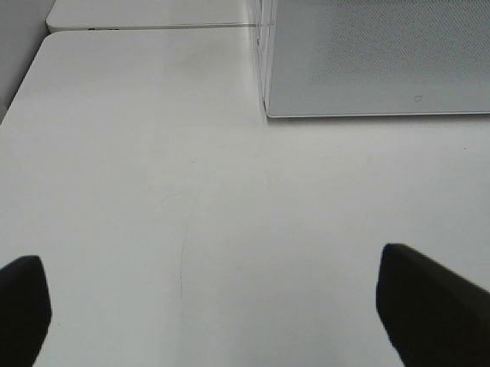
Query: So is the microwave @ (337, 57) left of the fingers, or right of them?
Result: Right
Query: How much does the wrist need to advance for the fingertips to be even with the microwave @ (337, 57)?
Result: 0.383m
